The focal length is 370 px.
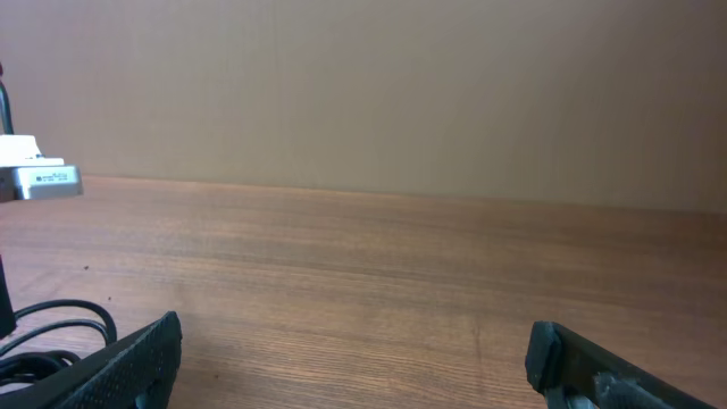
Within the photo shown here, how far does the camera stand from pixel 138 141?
668 mm

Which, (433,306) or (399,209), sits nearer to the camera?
(433,306)

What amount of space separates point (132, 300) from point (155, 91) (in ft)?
1.296

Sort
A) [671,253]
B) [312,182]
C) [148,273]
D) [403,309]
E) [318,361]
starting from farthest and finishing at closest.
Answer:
1. [312,182]
2. [671,253]
3. [148,273]
4. [403,309]
5. [318,361]

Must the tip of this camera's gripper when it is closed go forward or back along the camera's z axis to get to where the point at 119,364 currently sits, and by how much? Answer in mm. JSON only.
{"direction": "back", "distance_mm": 24}

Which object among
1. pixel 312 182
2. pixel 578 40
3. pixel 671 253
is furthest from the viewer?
pixel 312 182

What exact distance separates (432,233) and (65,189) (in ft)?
1.340

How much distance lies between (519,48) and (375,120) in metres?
0.233

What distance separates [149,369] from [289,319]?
11.53 inches

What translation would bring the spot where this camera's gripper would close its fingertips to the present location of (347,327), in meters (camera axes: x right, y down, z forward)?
(-0.012, 0.084, 0.258)

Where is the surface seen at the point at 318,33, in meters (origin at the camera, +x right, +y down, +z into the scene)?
(-0.062, -0.256, 0.552)

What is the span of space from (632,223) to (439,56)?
383mm

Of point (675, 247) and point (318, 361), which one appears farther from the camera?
point (675, 247)

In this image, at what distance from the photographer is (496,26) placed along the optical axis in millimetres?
515

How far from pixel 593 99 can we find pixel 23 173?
0.658 metres

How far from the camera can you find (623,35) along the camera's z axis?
0.498 meters

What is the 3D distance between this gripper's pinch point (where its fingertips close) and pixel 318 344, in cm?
25.9

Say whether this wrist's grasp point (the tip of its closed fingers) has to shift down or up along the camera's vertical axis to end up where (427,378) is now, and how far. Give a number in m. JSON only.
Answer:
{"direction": "down", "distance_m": 0.110}

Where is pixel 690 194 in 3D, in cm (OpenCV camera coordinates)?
(52.1, -1.4, 57.5)

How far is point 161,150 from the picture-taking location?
669 mm

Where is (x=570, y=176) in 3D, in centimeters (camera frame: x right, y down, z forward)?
(34.0, -4.3, 59.0)

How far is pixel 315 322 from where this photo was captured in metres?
0.361

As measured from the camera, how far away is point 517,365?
1.033 feet

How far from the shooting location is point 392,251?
475 mm

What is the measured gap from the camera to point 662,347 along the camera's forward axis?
0.333 metres

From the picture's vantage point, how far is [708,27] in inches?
18.86

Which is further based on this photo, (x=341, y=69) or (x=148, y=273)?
(x=341, y=69)
